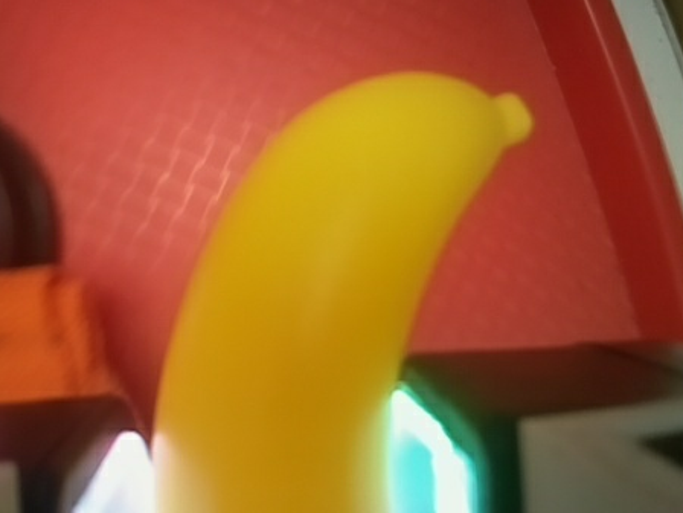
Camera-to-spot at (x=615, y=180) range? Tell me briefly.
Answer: Maybe 18.1 centimetres.
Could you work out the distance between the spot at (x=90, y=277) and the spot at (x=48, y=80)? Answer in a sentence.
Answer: The distance is about 6.4 centimetres.
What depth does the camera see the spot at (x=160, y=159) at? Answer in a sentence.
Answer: It's roughly 15.3 centimetres from the lens.
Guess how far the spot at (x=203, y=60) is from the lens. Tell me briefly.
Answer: Maybe 15.5 centimetres.
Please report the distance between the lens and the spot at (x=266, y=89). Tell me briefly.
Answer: Estimated at 16.0 centimetres.
